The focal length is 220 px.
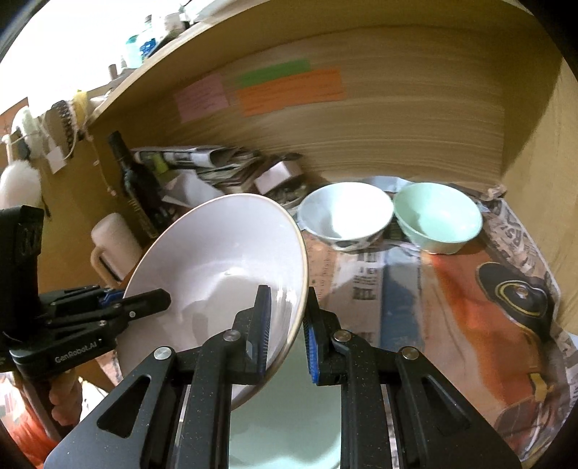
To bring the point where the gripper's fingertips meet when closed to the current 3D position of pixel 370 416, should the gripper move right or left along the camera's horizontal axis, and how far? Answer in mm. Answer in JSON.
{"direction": "right", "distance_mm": 22}

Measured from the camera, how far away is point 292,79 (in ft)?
1.07

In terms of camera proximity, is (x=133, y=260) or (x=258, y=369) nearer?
(x=258, y=369)

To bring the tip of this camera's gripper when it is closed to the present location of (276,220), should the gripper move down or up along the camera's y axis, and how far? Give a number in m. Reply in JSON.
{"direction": "up", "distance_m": 0.048}

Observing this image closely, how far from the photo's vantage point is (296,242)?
11.8cm

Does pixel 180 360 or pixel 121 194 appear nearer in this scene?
pixel 180 360

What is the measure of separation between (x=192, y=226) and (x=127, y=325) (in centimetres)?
9.8

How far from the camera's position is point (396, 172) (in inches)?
14.62

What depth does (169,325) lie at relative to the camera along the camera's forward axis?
0.16 m

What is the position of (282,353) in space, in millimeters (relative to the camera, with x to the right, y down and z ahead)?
(0, 46, 81)

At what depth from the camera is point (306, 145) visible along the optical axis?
408 millimetres

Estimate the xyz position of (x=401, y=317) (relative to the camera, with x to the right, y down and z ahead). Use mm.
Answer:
(131, 87, 209)

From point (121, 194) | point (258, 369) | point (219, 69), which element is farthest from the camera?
point (121, 194)

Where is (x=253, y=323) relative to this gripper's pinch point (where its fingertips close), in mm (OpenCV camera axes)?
(-13, -1, -42)

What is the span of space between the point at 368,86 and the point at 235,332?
0.39 metres

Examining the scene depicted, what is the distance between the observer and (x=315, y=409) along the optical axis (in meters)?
0.16

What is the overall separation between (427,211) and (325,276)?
0.21m

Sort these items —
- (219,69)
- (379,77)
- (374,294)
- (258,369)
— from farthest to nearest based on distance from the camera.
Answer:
(219,69), (379,77), (374,294), (258,369)

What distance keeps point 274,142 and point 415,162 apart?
0.28m

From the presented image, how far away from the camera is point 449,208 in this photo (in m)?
0.29

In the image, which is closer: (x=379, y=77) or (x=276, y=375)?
(x=276, y=375)

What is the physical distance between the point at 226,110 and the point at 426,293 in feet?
1.59

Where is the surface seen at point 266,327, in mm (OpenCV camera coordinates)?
(-7, 37, 87)

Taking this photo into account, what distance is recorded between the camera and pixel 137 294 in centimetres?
14.2

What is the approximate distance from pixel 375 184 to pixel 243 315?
38.9 cm

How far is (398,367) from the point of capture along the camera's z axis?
6.1 cm

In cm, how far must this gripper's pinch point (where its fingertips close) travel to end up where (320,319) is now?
4.2
